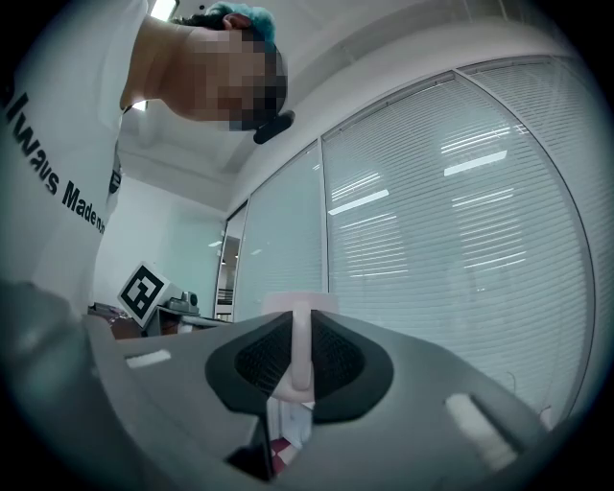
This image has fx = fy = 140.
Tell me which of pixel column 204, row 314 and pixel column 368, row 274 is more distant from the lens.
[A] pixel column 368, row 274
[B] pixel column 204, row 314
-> B
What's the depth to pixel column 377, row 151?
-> 0.7 meters
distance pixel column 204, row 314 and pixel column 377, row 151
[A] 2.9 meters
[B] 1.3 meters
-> A
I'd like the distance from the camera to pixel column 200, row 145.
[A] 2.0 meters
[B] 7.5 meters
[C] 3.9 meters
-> A
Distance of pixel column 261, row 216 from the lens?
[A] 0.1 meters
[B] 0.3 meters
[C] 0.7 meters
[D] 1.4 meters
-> D
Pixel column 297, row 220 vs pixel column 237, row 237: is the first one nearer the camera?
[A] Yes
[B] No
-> A
